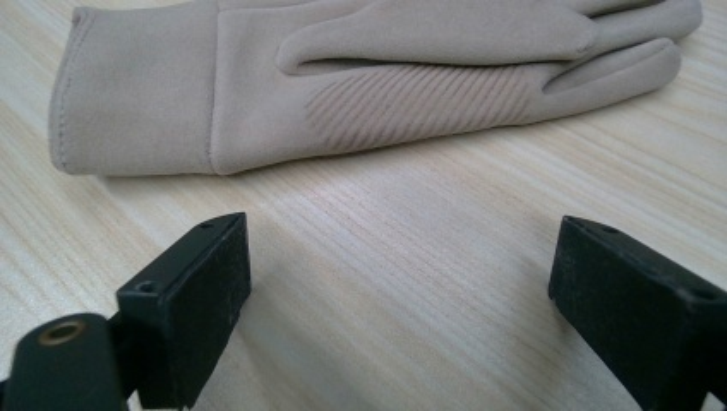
depth of the point at (288, 302)
Measure in mm.
=> 100 mm
What's the z-distance of the point at (448, 33) from the camera? Measure in mm.
=> 119 mm
Kindly provide the distance between the point at (551, 122) and the point at (328, 264). Measure in mm.
=> 94 mm
what depth is the point at (254, 276) at
Measure in mm.
=> 104 mm
